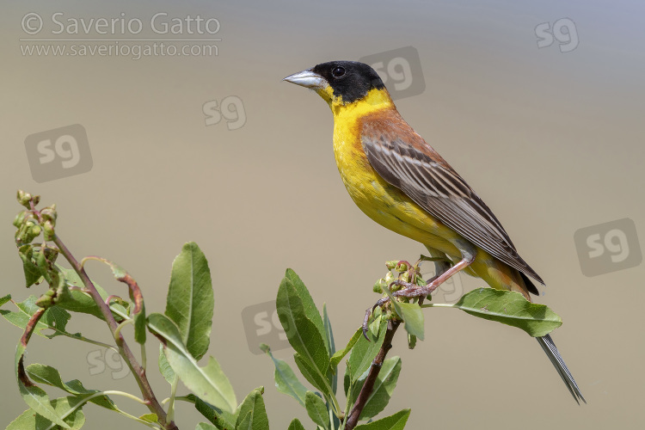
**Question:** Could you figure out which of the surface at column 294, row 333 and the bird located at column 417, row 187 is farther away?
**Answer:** The bird located at column 417, row 187 lies farther out.

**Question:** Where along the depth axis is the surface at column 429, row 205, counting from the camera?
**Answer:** I'd estimate 13.7 inches.

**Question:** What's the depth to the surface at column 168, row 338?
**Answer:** I'd say 7.8 inches.

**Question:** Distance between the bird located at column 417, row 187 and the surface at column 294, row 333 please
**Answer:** approx 5.6 inches

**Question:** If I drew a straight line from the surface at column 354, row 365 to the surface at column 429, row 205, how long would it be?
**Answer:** They're about 5.0 inches apart.

